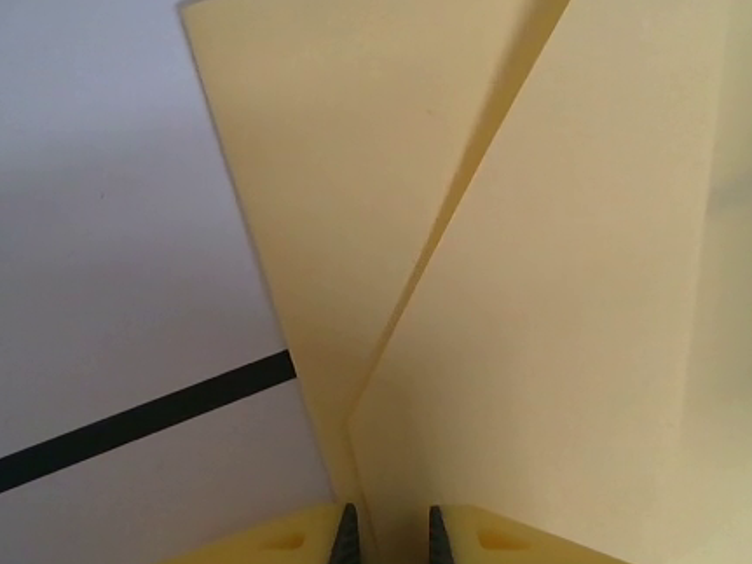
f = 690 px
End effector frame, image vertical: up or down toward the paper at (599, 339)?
Up.
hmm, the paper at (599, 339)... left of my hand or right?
Right.
